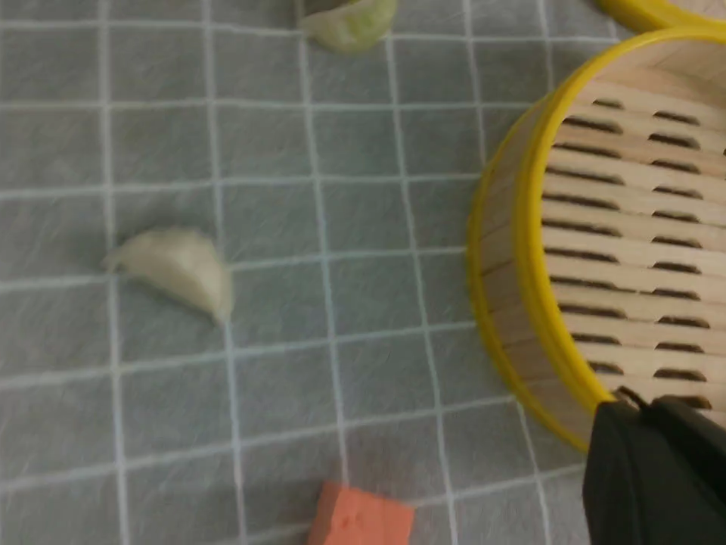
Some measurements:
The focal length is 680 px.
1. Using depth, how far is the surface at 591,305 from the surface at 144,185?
22.8 centimetres.
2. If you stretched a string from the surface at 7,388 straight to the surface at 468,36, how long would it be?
30.2 centimetres.
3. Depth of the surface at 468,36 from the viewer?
40.0 centimetres.
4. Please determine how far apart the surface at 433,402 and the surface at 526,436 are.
5.4 centimetres.
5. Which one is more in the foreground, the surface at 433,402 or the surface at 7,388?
The surface at 7,388.
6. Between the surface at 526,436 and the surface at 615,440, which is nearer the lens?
The surface at 615,440.
